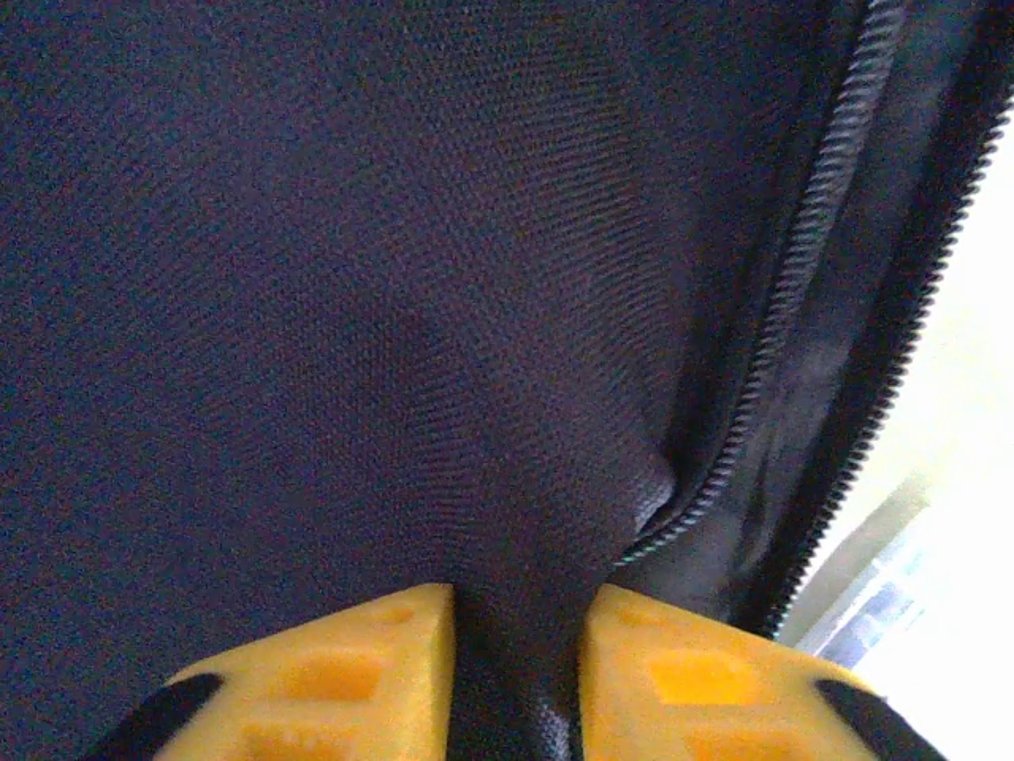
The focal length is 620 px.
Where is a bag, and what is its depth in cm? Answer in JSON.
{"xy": [523, 305], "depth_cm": 9.0}
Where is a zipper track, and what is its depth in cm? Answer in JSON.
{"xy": [872, 59], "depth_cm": 10.7}
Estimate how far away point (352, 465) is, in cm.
10.6
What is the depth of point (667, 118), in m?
0.104
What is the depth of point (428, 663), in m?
0.068
